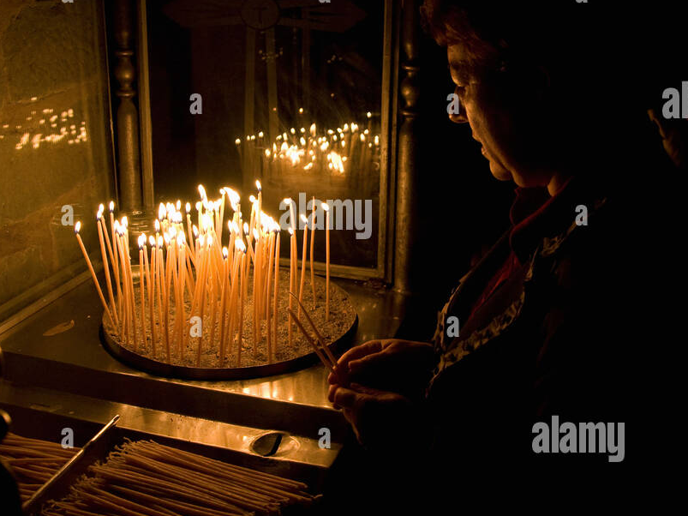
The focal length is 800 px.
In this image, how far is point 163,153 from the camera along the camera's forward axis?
2738 mm

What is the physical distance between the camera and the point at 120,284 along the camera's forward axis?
2.33m

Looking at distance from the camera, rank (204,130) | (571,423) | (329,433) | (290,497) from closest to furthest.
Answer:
(571,423) < (290,497) < (329,433) < (204,130)

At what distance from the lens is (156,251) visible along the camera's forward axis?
221 cm

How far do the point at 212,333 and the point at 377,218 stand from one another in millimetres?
706

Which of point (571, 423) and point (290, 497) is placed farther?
point (290, 497)

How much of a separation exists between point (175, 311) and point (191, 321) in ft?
0.37

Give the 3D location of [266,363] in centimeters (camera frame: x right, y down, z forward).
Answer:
(-20, 28, 210)

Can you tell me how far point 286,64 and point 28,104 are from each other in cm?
81

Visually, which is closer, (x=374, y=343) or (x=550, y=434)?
(x=550, y=434)

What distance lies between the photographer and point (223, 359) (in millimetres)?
2105

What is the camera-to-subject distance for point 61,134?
2.62 meters

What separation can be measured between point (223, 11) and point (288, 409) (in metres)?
1.28

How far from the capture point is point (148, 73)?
8.52 feet

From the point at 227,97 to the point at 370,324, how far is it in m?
0.90

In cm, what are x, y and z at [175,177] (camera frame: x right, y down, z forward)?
(-59, -28, 279)

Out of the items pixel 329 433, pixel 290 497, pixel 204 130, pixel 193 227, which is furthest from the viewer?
pixel 204 130

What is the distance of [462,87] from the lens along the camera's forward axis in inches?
59.9

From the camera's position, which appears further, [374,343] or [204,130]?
[204,130]

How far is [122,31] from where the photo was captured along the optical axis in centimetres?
252

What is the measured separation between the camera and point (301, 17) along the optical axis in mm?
2473

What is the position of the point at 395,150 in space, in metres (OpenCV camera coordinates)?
(0.16, -0.33, 2.47)

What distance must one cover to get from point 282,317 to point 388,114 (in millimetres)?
700
